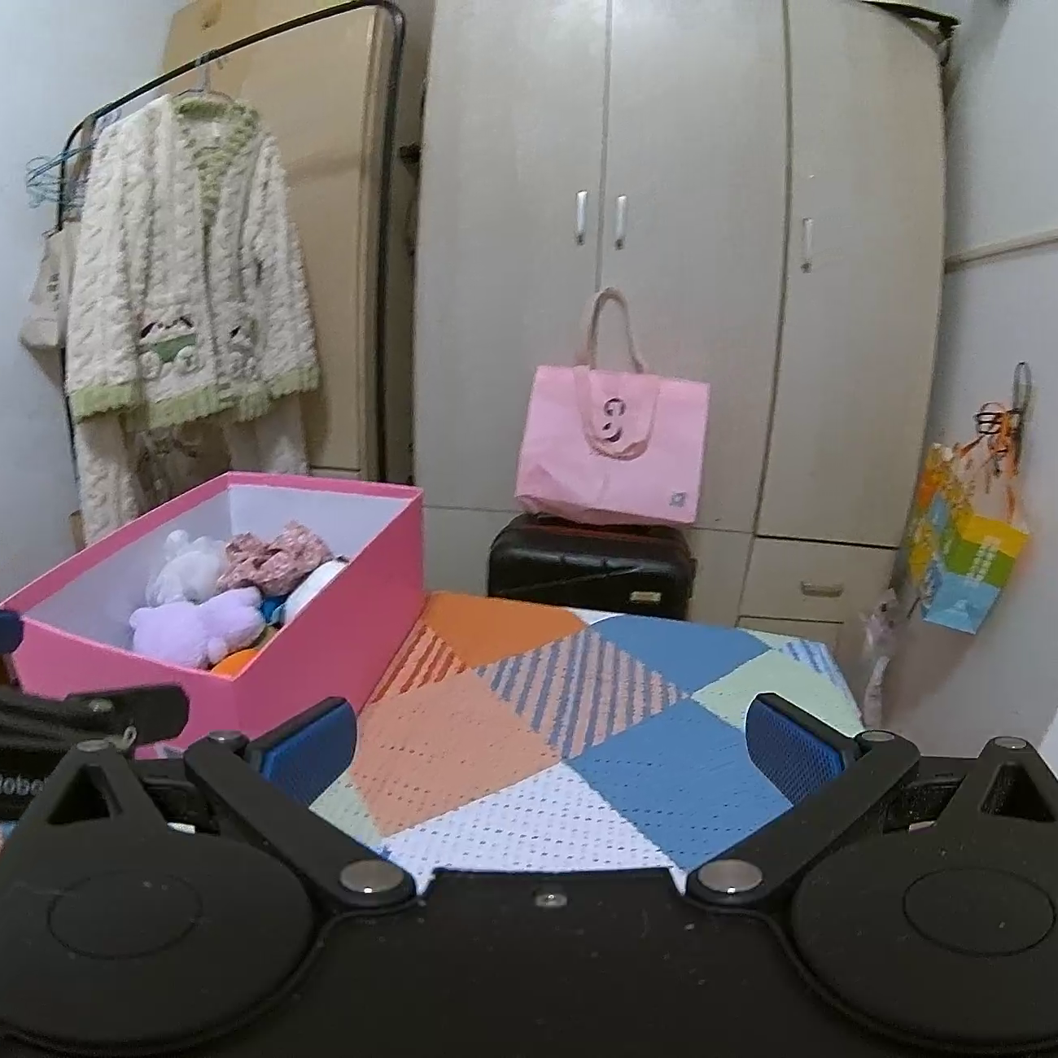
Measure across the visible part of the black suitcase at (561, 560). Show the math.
Actual size ≈ 35.3 cm
Opposite edges: (490, 553), (694, 575)
Size in pixels = √((694 − 490)² + (575 − 553)²) = 205 px
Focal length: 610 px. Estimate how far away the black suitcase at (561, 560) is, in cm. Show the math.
Distance from the camera = focal length × actual size ÷ size in pixels = 610 × 35.3 ÷ 205 = 105.0 cm
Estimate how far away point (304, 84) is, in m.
0.986
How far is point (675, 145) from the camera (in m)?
0.910
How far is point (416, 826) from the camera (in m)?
0.307
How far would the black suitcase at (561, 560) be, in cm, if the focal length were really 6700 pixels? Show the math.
Distance from the camera = focal length × actual size ÷ size in pixels = 6700 × 35.3 ÷ 205 = 1153.7 cm
